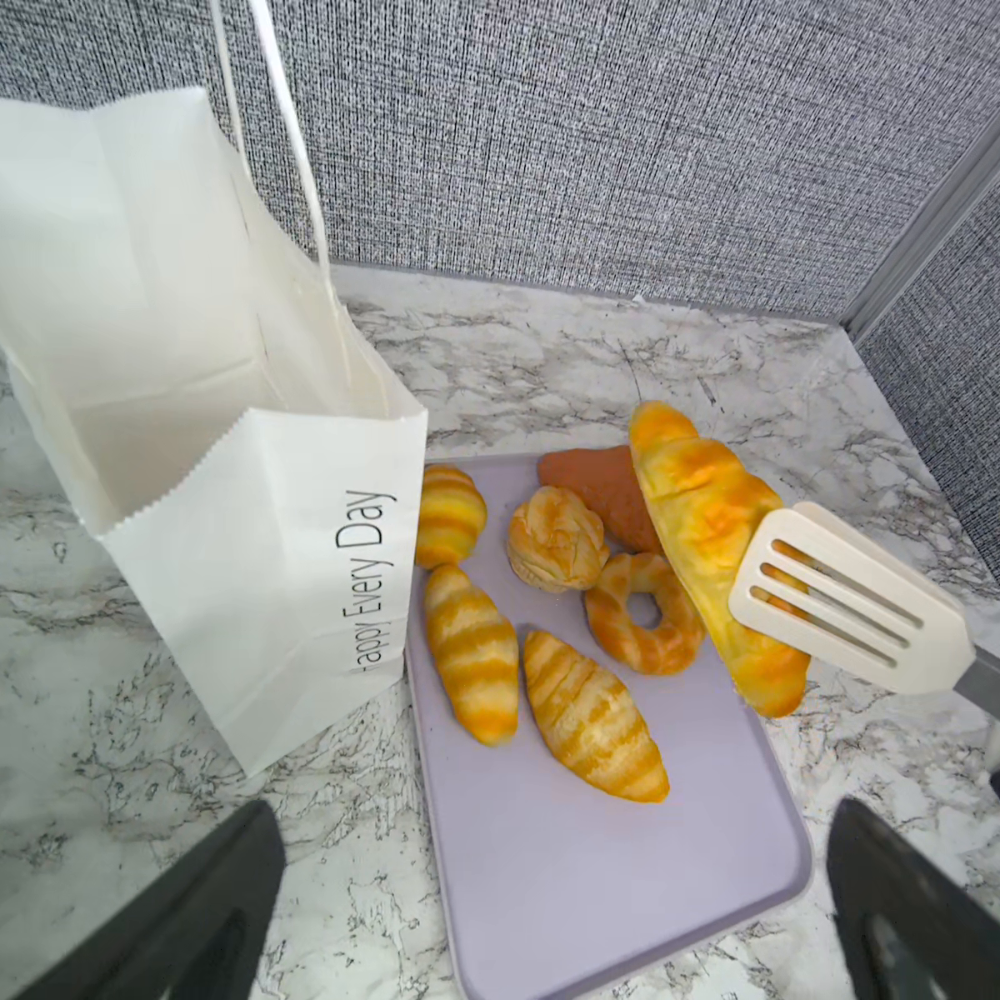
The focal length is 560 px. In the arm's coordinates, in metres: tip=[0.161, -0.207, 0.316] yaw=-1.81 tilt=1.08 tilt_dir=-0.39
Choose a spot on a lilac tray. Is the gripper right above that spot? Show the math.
Lilac tray: pixel (588, 883)
Where the gripper would land: (404, 893)
Error right in the image ≈ 0.119 m
Error up in the image ≈ 0.005 m
Image right, in the arm's axes = (cos(yaw), sin(yaw)) = (cos(-1.81), sin(-1.81)) = (-0.237, -0.972)
Image up, in the arm's axes = (-sin(yaw), cos(yaw)) = (0.972, -0.237)
Move = error right × image right + error up × image up = 0.119 × (-0.237, -0.972) + 0.005 × (0.972, -0.237) = (-0.023, -0.117) m
Goal = tip + move = (0.161, -0.207) + (-0.023, -0.117) = (0.138, -0.324) m
Distance to move = √((-0.023)² + (-0.117)²) = 0.119 m
Lined up (within 0.02 m)? 0.119 ≥ 0.02, so no
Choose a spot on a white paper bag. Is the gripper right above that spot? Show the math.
White paper bag: pixel (244, 467)
Where the gripper would land: (404, 893)
Error right in the image ≈ -0.085 m
Error up in the image ≈ 0.107 m
Image right, in the arm's axes = (cos(yaw), sin(yaw)) = (cos(-1.81), sin(-1.81)) = (-0.237, -0.972)
Image up, in the arm's axes = (-sin(yaw), cos(yaw)) = (0.972, -0.237)
Move = error right × image right + error up × image up = -0.085 × (-0.237, -0.972) + 0.107 × (0.972, -0.237) = (0.124, 0.057) m
Goal = tip + move = (0.161, -0.207) + (0.124, 0.057) = (0.285, -0.150) m
Distance to move = √(0.124² + 0.057²) = 0.136 m
Lined up (within 0.02 m)? 0.136 ≥ 0.02, so no
